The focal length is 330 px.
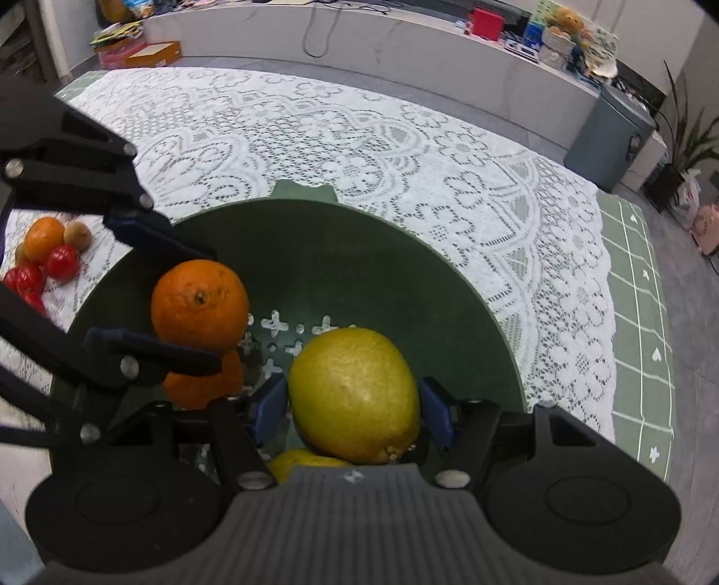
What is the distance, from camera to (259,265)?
176mm

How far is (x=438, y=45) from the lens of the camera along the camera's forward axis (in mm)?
1021

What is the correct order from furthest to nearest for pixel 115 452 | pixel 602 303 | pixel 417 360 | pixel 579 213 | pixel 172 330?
pixel 579 213, pixel 602 303, pixel 417 360, pixel 172 330, pixel 115 452

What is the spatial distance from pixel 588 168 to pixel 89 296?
4.699 feet

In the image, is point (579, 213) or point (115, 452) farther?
point (579, 213)

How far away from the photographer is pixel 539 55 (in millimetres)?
965

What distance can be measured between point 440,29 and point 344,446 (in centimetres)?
146.0

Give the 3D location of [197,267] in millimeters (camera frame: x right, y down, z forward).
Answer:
(-66, -15, 130)

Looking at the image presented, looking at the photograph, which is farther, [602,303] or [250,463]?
[602,303]

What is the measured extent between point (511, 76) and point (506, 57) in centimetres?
8.5

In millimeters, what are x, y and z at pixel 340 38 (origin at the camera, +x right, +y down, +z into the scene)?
(-58, -1144, 1125)

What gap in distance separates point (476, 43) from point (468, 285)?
4.463ft

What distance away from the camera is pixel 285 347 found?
8.02 inches

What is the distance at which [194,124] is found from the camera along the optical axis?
320 mm

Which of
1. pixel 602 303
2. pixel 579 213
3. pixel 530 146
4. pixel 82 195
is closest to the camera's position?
pixel 82 195

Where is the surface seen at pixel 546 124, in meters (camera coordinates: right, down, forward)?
(0.808, -0.749, 1.100)

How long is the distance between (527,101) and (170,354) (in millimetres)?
1490

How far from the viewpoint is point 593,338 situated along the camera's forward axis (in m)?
0.227

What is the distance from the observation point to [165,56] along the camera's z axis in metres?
1.273

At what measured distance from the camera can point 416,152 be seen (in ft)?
1.031

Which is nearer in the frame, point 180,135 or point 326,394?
point 326,394

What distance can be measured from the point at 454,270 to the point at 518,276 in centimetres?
14.0

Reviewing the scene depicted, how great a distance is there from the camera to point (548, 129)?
1.116m
